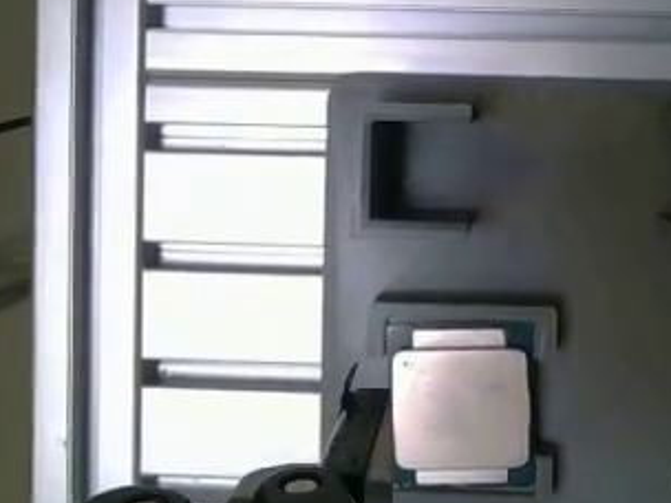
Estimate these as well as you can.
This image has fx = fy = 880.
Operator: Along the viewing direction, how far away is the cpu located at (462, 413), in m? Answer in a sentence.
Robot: The cpu located at (462, 413) appears at a camera distance of 0.272 m.
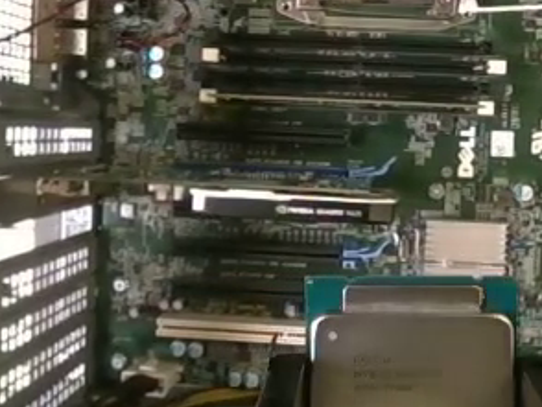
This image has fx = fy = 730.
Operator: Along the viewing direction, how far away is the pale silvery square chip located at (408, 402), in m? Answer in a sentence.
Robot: The pale silvery square chip located at (408, 402) appears at a camera distance of 0.155 m.
